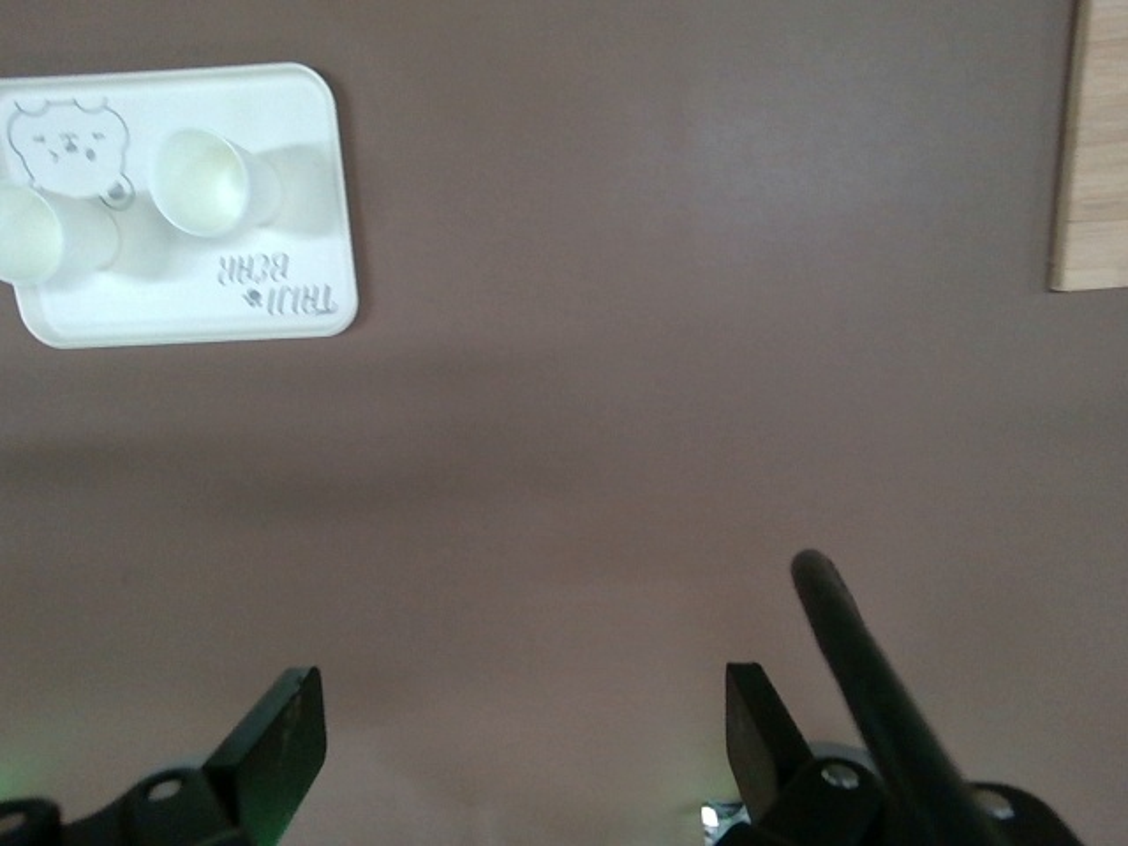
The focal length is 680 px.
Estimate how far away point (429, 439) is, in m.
0.632
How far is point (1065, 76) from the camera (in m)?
0.530
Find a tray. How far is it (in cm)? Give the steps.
Pixel: (106, 316)
Edge pixels: (169, 70), (182, 343)
Apparent span = √((182 − 169)² + (343 − 70)²) = 273 px
True span ≈ 23.0 cm
Distance from the camera = focal length × true span ÷ apparent span = 680 × 23.0 ÷ 273 = 57.3 cm
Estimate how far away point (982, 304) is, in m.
0.575
